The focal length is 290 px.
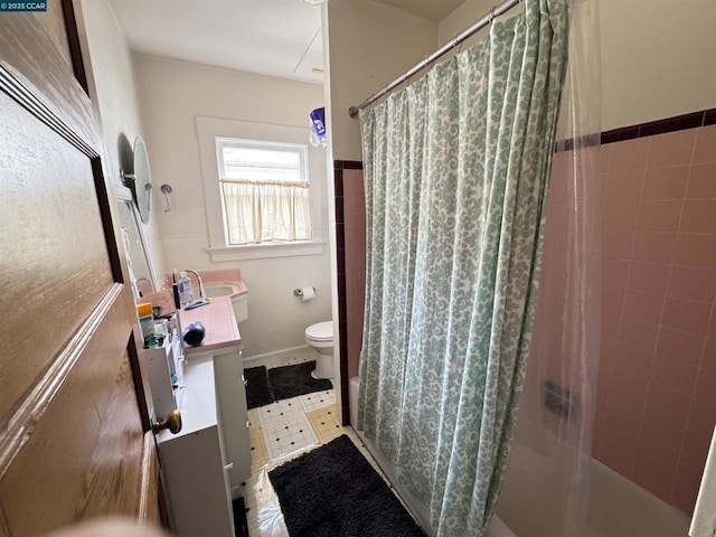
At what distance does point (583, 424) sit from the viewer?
0.82m

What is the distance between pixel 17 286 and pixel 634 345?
1.65 m

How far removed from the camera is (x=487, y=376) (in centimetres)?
84

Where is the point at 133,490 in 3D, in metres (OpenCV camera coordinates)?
(-0.36, 0.36, 0.48)

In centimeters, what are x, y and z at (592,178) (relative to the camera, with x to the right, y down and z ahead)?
(59, -23, 74)

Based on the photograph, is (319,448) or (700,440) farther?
(319,448)

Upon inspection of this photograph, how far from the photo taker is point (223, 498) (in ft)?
3.10

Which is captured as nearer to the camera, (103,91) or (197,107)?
(103,91)

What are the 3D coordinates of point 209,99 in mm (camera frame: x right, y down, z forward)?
(-1109, -1268, 2197)

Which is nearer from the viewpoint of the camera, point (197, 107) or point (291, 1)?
point (291, 1)

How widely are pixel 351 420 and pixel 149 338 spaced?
4.45 ft

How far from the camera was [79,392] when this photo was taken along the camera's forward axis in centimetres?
33

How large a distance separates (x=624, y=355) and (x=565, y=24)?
1184mm

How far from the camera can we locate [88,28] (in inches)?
44.8

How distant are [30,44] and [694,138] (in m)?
1.58

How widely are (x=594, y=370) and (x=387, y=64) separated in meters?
1.73

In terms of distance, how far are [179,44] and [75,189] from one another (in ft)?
6.96

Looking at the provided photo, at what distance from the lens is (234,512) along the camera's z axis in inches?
53.6

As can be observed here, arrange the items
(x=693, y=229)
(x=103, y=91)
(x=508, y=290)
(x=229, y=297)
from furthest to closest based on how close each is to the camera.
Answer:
(x=229, y=297) > (x=103, y=91) > (x=693, y=229) > (x=508, y=290)

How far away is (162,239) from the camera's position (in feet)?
7.20

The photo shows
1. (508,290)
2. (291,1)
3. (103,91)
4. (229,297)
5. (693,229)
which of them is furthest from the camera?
(229,297)

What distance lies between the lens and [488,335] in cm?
88

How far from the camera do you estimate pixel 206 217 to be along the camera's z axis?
2314 mm
